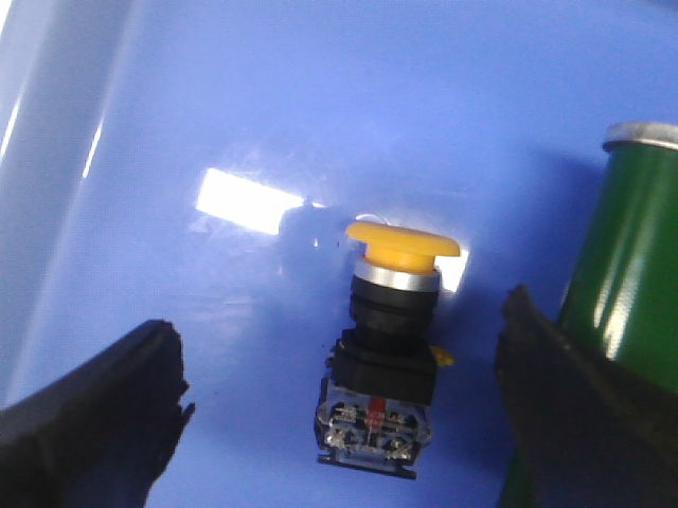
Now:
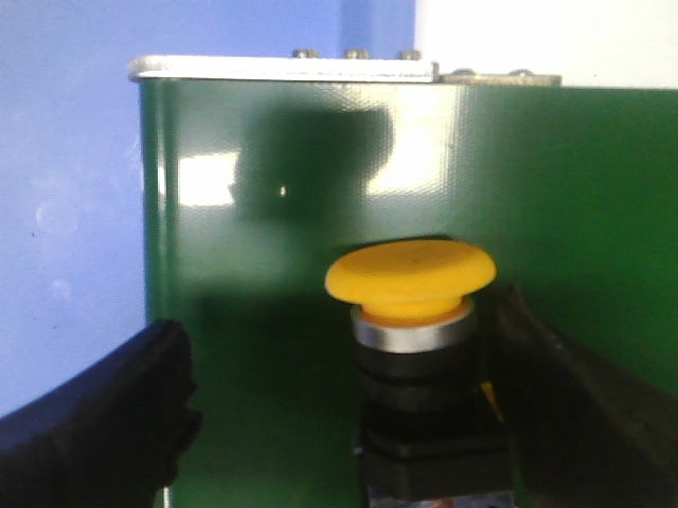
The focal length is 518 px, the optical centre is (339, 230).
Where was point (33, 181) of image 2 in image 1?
[351, 182]
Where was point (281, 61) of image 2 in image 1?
out of view
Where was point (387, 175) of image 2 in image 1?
out of view
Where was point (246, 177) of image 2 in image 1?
out of view
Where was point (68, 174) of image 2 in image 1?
[388, 185]
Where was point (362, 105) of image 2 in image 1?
out of view
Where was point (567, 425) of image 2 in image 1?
on the gripper
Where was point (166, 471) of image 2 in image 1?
on the gripper
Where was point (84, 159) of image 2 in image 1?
[408, 176]
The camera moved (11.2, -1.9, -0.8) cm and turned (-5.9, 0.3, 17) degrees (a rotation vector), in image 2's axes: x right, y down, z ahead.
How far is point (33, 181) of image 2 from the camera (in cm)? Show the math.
Match in image 1: (351, 182)
Lens distortion: small
With the camera's turn undone = (351, 182) rotated by (5.9, -0.3, -17) degrees = (326, 127)
Disparity in x = 326 - 33 = 293 px
Pixels from centre = 326 - 339 = -13 px
Depth = (focal length · move right - pixels from centre · move ahead) / disparity = (518 · 11.2 - (-13) · (-0.8)) / 293 = (5801.6 - 10.4) / 293 = 5791.2 / 293 = 19.8 cm
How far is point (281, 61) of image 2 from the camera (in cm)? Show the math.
Match in image 1: out of view, so can't triangulate
Estimated depth ≈ 13.2 cm
